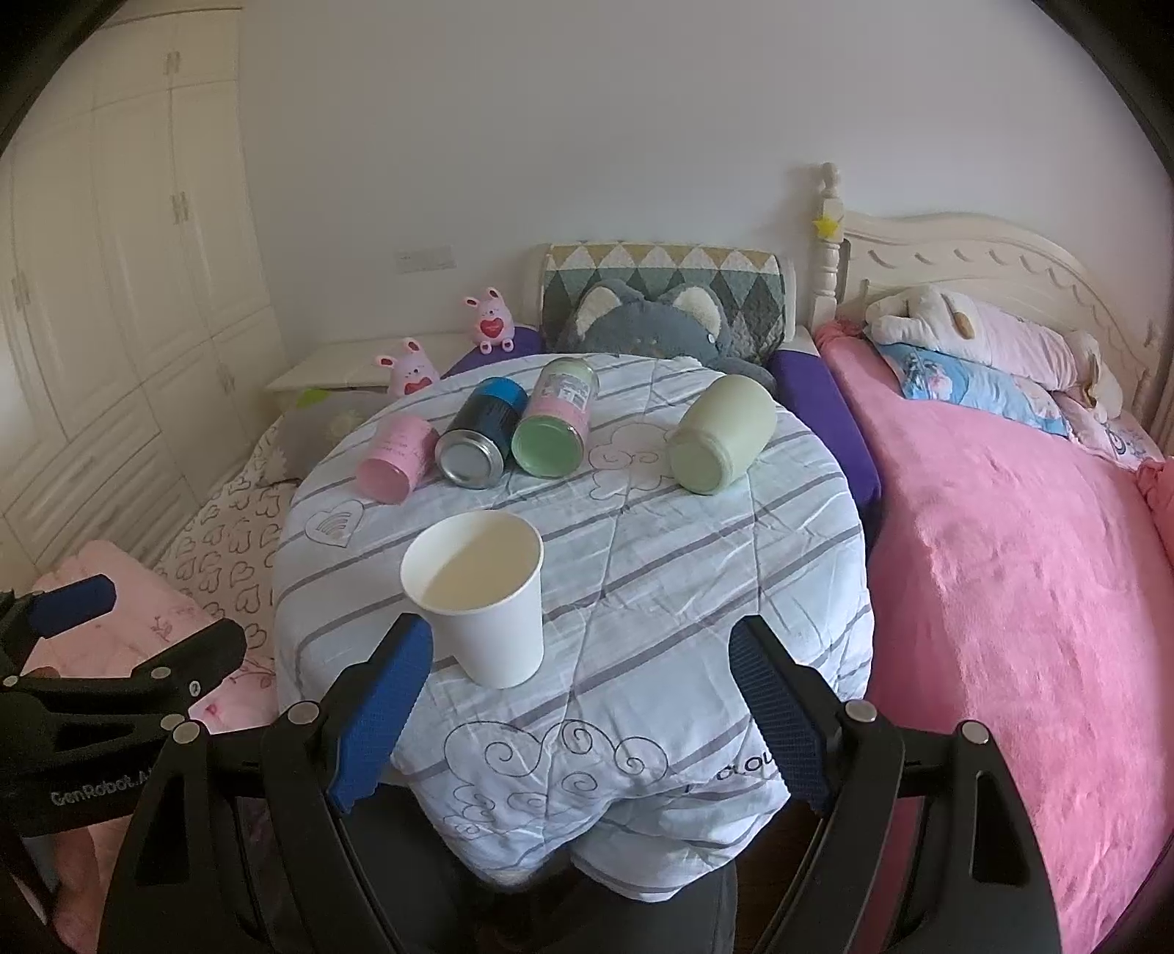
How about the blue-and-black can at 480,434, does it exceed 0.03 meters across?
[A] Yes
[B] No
[A] Yes

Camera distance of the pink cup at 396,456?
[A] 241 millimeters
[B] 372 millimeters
[B] 372 millimeters

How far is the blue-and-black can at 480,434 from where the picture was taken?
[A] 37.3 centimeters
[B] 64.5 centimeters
[A] 37.3 centimeters

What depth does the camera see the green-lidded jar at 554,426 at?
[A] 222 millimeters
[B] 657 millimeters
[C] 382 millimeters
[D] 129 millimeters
[C] 382 millimeters

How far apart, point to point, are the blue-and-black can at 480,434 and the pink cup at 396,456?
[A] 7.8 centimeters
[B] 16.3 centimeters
[A] 7.8 centimeters

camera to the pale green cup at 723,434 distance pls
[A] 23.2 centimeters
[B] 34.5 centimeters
[B] 34.5 centimeters

